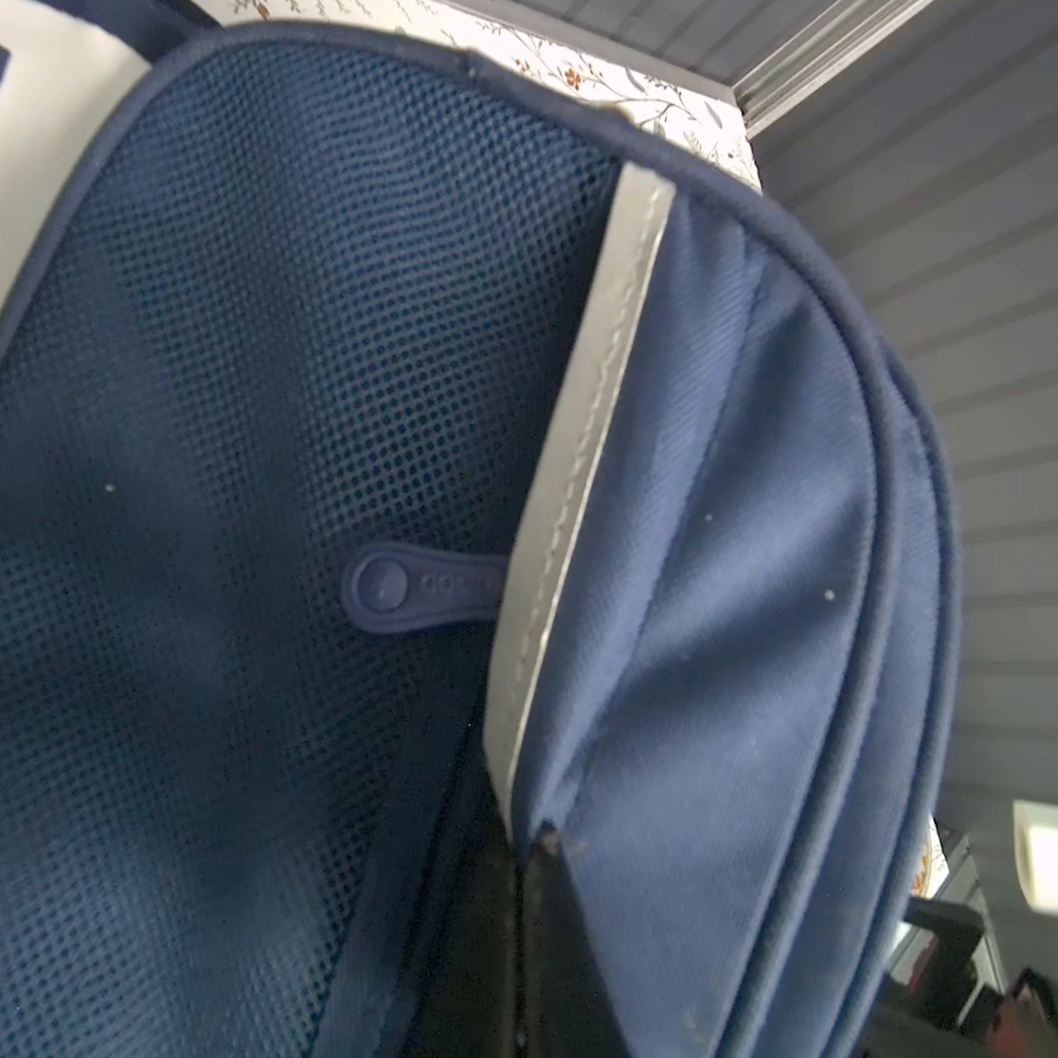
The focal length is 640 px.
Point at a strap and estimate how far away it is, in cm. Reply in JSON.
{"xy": [643, 189], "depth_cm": 9.3}
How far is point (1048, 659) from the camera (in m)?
0.550
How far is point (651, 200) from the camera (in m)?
0.092
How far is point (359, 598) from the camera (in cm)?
10.6
